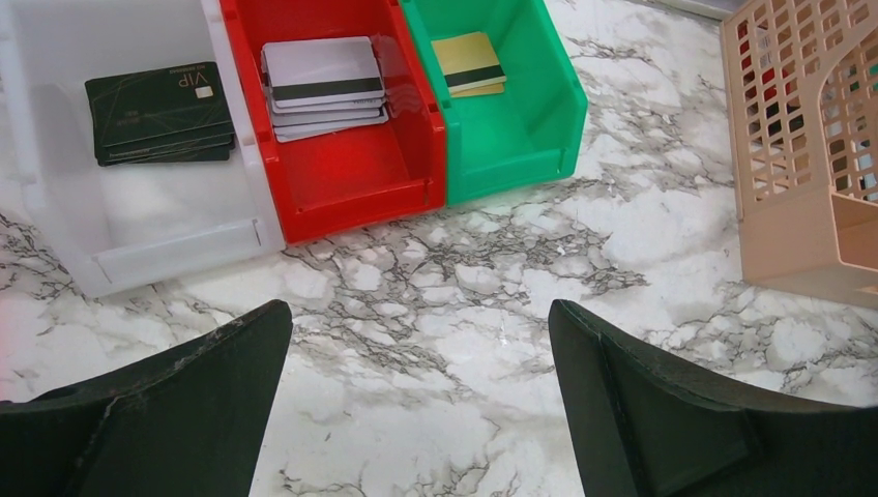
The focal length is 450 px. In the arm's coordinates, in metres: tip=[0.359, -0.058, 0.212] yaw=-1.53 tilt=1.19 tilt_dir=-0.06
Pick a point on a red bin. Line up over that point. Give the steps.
Red bin: pixel (357, 176)
Where the gripper would land: (365, 358)
Offset right in the picture ≈ -0.014 m
Offset up in the picture ≈ 0.143 m
Picture right, in the arm's axes = (cos(yaw), sin(yaw)) = (cos(-1.53), sin(-1.53)) = (0.041, -0.999)
Picture up, in the arm's axes = (-sin(yaw), cos(yaw)) = (0.999, 0.041)
Move = offset right * picture right + offset up * picture up = -0.014 * (0.041, -0.999) + 0.143 * (0.999, 0.041) = (0.142, 0.020) m
Target = tip + move = (0.359, -0.058) + (0.142, 0.020) = (0.501, -0.038) m
Length of the move = sqrt(0.142^2 + 0.020^2) = 0.143 m
Lined up already (within 0.02 m)? 0.143 >= 0.02, so no
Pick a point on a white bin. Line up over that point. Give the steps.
White bin: pixel (147, 223)
Where the gripper would land: (365, 358)
Offset right in the picture ≈ -0.159 m
Offset up in the picture ≈ 0.090 m
Picture right, in the arm's axes = (cos(yaw), sin(yaw)) = (cos(-1.53), sin(-1.53)) = (0.041, -0.999)
Picture up, in the arm's axes = (-sin(yaw), cos(yaw)) = (0.999, 0.041)
Move = offset right * picture right + offset up * picture up = -0.159 * (0.041, -0.999) + 0.090 * (0.999, 0.041) = (0.083, 0.163) m
Target = tip + move = (0.359, -0.058) + (0.083, 0.163) = (0.442, 0.105) m
Length of the move = sqrt(0.083^2 + 0.163^2) = 0.183 m
Lined up already (within 0.02 m)? 0.183 >= 0.02, so no
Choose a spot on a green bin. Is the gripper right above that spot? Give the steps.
Green bin: pixel (517, 128)
Where the gripper would land: (365, 358)
Offset right in the picture ≈ 0.128 m
Offset up in the picture ≈ 0.208 m
Picture right, in the arm's axes = (cos(yaw), sin(yaw)) = (cos(-1.53), sin(-1.53)) = (0.041, -0.999)
Picture up, in the arm's axes = (-sin(yaw), cos(yaw)) = (0.999, 0.041)
Move = offset right * picture right + offset up * picture up = 0.128 * (0.041, -0.999) + 0.208 * (0.999, 0.041) = (0.213, -0.119) m
Target = tip + move = (0.359, -0.058) + (0.213, -0.119) = (0.572, -0.177) m
Length of the move = sqrt(0.213^2 + (-0.119)^2) = 0.244 m
Lined up (within 0.02 m)? 0.244 >= 0.02, so no
